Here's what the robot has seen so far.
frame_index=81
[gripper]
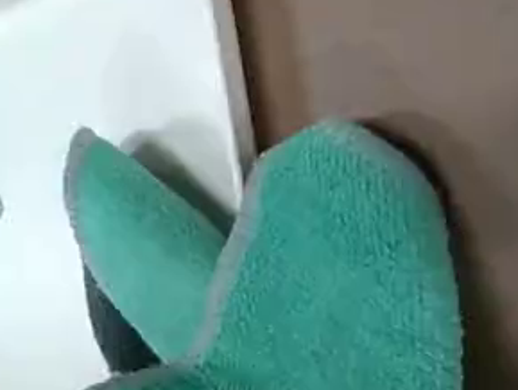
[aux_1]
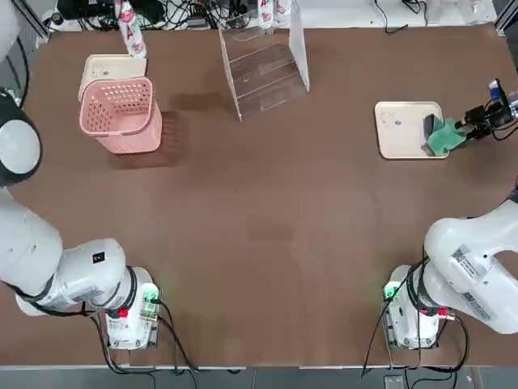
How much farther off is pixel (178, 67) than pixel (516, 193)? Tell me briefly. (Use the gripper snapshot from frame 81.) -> It's 2.9 in farther away.
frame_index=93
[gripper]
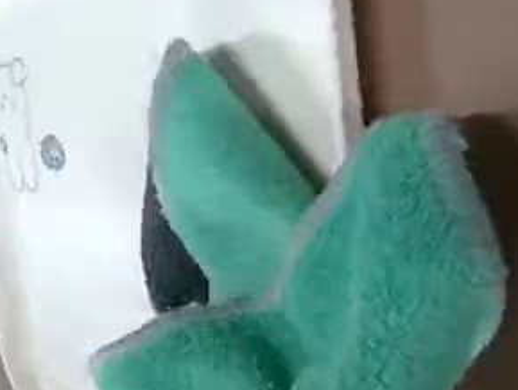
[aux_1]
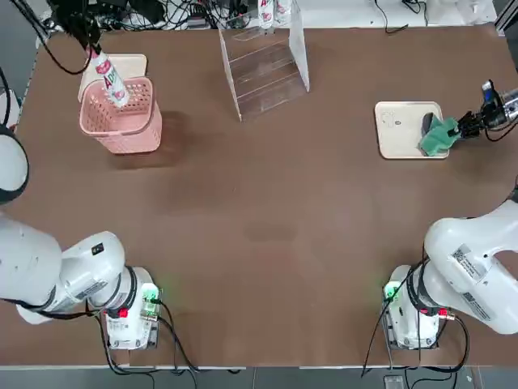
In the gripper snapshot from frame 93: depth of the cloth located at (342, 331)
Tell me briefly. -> I'd say 4.8 in.
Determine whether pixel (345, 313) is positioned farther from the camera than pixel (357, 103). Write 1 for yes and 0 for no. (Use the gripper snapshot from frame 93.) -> 0
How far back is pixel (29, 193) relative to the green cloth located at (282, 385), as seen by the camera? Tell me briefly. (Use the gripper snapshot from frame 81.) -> Looks like 6.0 in.
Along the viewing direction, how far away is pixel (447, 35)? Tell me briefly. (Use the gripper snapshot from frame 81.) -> Roughly 5.6 in.
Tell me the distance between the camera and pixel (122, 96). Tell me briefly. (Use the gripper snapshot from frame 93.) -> It's about 10.2 in away.
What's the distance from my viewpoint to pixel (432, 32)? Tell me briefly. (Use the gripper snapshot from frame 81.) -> I'd estimate 5.7 in.
